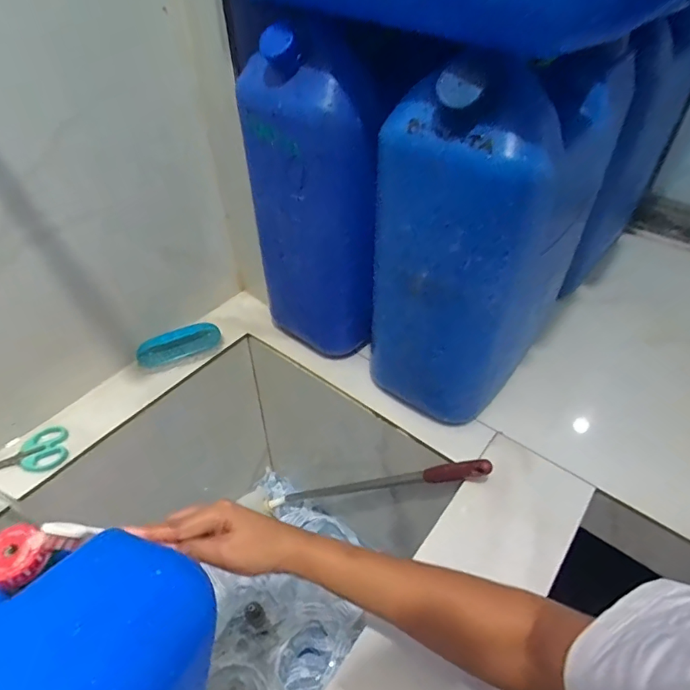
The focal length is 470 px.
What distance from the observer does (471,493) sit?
1.899ft

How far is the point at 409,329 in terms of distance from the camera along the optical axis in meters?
0.53

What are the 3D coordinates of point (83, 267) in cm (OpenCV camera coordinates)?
(-33.2, -9.8, 59.5)

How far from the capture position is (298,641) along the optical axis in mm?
795

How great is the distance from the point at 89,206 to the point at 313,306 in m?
0.31

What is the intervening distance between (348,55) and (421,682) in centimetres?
59.1

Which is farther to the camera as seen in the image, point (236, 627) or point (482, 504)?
point (236, 627)

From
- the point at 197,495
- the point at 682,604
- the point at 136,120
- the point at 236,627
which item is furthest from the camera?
the point at 197,495

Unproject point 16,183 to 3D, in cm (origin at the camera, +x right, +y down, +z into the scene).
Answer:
(-35.0, -17.2, 50.0)

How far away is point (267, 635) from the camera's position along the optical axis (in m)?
0.80

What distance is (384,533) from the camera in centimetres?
91.5

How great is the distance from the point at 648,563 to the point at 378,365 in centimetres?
43.1

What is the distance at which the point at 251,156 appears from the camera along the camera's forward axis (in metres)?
0.55

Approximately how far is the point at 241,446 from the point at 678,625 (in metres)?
0.79

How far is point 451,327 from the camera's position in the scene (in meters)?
0.51

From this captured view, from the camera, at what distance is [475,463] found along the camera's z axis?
559 mm

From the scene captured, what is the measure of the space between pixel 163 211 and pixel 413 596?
0.59 m

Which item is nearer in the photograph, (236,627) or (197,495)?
(236,627)

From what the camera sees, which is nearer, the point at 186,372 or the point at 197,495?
the point at 186,372

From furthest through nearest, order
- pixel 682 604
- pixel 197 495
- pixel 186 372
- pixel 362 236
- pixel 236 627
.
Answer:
pixel 197 495
pixel 236 627
pixel 186 372
pixel 362 236
pixel 682 604

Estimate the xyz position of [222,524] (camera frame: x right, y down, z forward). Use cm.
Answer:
(-10.1, 14.9, 38.9)

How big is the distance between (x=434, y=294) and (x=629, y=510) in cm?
37.1

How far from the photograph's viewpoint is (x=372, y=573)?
38.8 cm
